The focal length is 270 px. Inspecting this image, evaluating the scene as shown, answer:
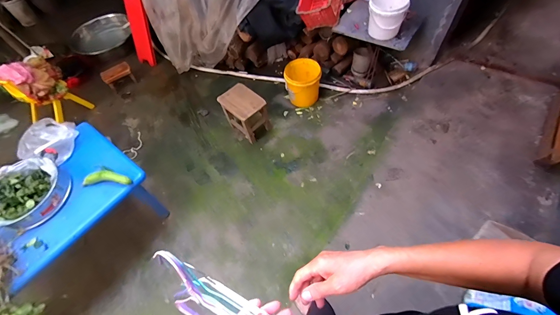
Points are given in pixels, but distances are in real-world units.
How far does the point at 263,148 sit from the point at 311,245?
0.698m

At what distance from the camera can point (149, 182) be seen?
5.729ft

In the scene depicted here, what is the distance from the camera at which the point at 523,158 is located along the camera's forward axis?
150.3cm

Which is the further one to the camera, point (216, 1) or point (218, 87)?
point (218, 87)

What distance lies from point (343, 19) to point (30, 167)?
185.5cm

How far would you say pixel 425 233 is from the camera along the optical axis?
136.6cm

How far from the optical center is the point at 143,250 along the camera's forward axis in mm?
1485

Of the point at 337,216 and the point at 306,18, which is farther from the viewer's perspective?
the point at 306,18

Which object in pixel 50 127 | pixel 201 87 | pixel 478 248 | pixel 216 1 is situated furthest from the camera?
pixel 201 87

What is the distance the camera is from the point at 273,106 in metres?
1.967

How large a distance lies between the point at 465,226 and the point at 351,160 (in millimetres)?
677

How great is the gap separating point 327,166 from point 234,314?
1.329 metres

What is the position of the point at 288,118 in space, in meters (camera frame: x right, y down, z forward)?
(0.062, -0.286, 1.941)

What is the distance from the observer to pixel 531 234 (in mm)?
1248

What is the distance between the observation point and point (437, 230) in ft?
4.481

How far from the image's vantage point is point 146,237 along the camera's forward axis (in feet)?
5.004

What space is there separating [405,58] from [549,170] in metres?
1.043

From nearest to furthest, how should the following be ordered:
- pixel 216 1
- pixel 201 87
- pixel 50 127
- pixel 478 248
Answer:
pixel 478 248 → pixel 50 127 → pixel 216 1 → pixel 201 87

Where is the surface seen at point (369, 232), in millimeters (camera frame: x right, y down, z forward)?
(463, 391, 1391)

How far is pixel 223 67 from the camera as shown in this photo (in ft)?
7.264

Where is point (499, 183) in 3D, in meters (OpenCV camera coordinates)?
(1.182, 0.141, 1.441)

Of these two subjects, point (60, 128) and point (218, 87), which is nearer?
point (60, 128)

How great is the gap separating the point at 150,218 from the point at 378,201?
4.351ft
